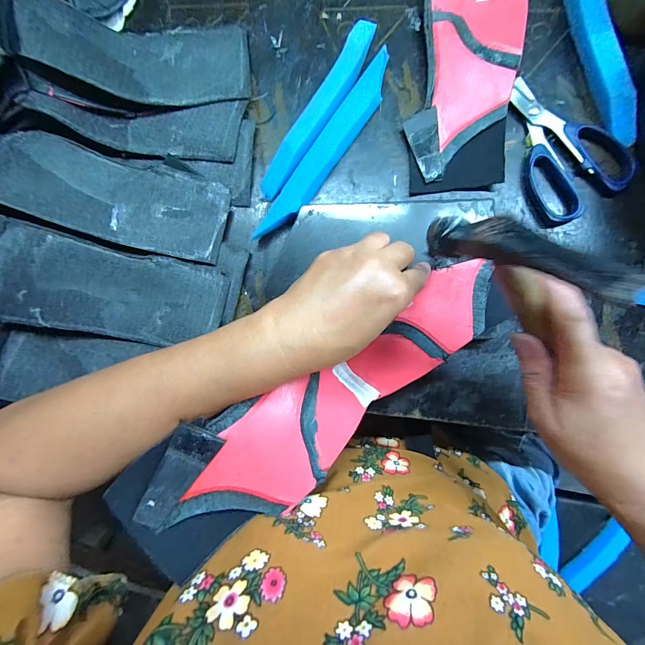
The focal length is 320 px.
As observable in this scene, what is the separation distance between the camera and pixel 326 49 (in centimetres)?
33.7

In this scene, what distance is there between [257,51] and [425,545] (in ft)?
1.535

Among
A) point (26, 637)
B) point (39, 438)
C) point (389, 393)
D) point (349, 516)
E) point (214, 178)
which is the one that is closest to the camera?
point (26, 637)

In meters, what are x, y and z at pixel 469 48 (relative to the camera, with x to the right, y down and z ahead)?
(0.139, -0.258, 0.305)

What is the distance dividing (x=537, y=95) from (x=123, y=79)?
0.404 metres

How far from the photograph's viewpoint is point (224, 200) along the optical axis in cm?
33.0

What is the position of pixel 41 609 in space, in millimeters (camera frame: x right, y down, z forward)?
(-133, 136, 154)

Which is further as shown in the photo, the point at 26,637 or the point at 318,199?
the point at 318,199

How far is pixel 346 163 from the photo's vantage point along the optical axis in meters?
0.331

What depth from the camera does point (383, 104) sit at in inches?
12.96

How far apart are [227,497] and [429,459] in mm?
206

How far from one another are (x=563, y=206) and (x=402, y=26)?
24.4 centimetres

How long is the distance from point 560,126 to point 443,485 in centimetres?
35.5

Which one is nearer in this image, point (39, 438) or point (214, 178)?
point (39, 438)

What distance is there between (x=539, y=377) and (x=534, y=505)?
0.941ft

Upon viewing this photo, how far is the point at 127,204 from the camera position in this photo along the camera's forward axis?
316 mm

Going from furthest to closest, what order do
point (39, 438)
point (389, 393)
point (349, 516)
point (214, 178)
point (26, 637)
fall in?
point (214, 178) > point (389, 393) > point (349, 516) > point (39, 438) > point (26, 637)

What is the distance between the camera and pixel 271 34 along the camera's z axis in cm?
34.1

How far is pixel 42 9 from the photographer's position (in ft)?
0.928

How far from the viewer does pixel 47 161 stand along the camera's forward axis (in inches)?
11.53

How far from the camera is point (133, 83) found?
315 mm

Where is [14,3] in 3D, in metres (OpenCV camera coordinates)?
(-0.258, -0.267, 0.270)
